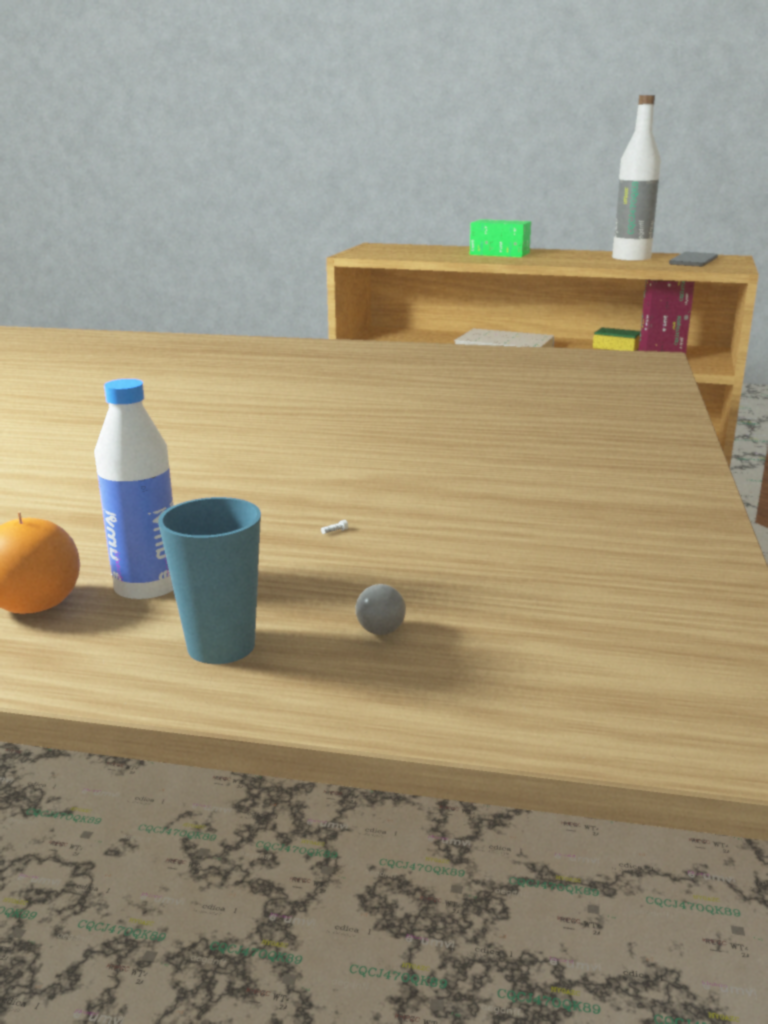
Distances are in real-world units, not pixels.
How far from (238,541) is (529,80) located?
355.4cm

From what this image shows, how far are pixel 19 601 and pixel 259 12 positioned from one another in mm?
3827

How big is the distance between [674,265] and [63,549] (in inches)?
55.78

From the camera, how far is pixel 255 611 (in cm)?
70.9

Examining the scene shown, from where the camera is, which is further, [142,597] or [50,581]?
[142,597]

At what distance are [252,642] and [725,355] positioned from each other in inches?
59.42

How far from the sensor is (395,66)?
3.821 m

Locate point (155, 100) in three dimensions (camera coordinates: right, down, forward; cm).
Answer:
(-101.9, -183.5, 417.3)

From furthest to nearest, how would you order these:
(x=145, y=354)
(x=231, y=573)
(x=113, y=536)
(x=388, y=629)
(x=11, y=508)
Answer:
(x=145, y=354), (x=11, y=508), (x=113, y=536), (x=388, y=629), (x=231, y=573)

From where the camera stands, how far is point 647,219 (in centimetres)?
183.8

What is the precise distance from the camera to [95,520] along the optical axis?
95.0 centimetres

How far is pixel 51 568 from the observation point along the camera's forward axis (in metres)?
0.744

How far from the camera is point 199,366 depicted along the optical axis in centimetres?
151.9

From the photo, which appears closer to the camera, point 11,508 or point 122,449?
point 122,449

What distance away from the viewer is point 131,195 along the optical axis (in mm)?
4381

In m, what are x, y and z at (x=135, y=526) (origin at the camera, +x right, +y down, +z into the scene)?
(-0.204, 0.012, 0.770)

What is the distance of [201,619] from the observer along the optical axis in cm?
68.2
